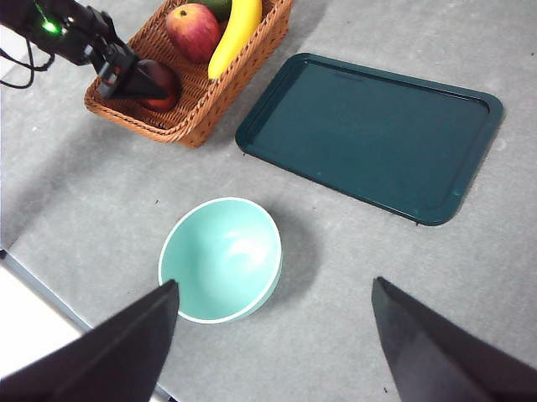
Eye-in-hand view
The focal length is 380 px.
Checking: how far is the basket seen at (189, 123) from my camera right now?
Around 42.4cm.
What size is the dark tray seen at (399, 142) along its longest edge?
That's around 26.7cm.
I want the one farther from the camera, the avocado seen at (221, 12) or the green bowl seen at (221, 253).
The avocado, I'd say.
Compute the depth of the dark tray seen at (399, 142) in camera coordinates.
40.6cm from the camera.
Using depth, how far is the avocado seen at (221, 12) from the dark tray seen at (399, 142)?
Close to 32.6cm.
